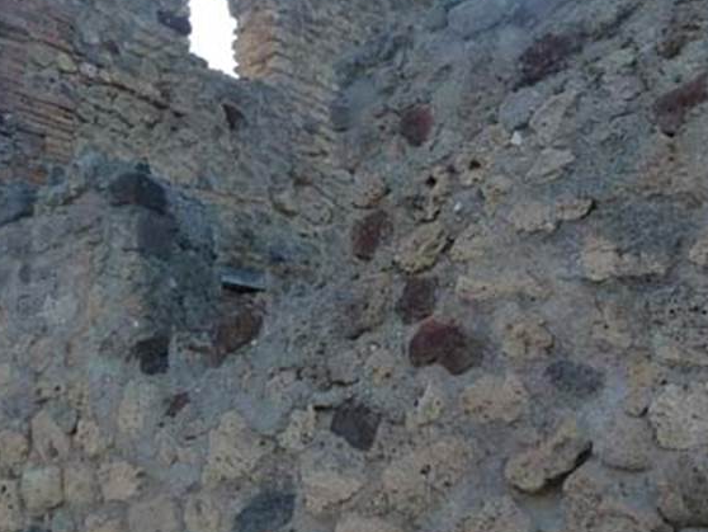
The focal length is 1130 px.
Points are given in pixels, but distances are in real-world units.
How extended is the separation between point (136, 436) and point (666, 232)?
5.92 feet

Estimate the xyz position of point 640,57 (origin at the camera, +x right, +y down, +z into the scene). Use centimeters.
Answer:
(59, -44, 240)

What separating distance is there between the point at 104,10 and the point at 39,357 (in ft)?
10.6

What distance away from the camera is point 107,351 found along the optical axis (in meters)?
3.62

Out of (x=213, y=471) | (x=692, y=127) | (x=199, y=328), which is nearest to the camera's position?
(x=692, y=127)

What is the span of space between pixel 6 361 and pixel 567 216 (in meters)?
2.39

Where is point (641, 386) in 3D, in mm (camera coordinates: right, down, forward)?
(538, 225, 2201)

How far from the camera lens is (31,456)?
12.4 feet

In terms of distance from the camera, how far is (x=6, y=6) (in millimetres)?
5896

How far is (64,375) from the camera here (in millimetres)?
3755

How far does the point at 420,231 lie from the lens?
2.71 m

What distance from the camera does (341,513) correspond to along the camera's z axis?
2.67 metres

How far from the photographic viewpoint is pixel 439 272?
8.64 feet

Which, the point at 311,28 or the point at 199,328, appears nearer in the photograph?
the point at 199,328

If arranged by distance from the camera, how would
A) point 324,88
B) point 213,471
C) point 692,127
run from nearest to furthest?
point 692,127, point 213,471, point 324,88

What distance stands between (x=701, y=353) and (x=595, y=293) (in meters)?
0.26

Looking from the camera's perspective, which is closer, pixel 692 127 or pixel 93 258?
pixel 692 127

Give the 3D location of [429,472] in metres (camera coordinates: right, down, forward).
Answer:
(0.16, 0.45, 2.50)

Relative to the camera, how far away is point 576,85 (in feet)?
8.17

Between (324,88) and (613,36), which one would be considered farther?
(324,88)

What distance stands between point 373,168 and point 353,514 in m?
0.86

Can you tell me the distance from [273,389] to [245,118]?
4316 mm

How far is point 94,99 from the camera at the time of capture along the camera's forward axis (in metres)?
6.20
